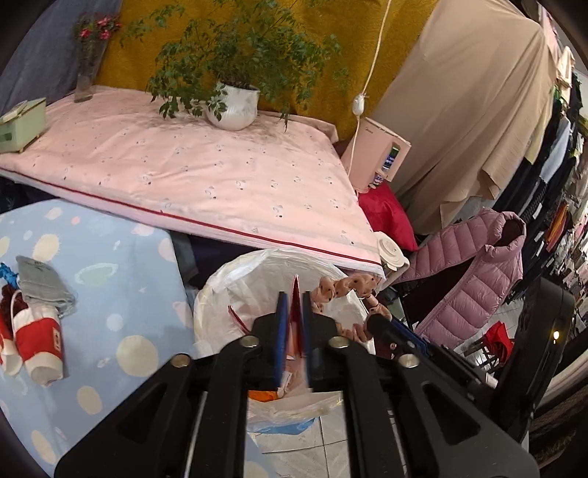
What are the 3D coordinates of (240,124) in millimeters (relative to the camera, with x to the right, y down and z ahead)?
(-160, -339, 596)

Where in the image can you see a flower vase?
(87, 74)

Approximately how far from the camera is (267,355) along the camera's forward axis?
7.3 cm

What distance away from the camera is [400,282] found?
0.78 metres

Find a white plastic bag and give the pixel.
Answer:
[258, 273]

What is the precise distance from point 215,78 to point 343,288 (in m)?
0.70

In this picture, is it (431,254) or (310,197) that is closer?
(310,197)

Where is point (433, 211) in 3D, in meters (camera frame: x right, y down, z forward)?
(0.631, -0.124, 0.891)

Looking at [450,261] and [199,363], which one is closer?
[199,363]

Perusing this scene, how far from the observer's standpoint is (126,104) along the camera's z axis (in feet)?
1.78

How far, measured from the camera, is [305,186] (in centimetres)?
52.3

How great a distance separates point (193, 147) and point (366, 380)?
0.55 metres

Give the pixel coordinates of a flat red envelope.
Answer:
(295, 311)

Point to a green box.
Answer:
(21, 125)

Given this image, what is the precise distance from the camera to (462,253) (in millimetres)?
610

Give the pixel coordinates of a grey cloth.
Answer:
[44, 286]

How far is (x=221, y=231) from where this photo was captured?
335 mm

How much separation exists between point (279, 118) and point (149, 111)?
0.50 metres

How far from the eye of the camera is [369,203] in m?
0.74

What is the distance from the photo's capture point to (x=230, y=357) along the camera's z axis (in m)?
0.07

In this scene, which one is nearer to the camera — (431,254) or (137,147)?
(137,147)

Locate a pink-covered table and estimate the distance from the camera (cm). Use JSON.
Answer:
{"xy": [184, 166], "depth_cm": 40.1}

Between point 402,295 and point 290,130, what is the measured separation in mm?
771
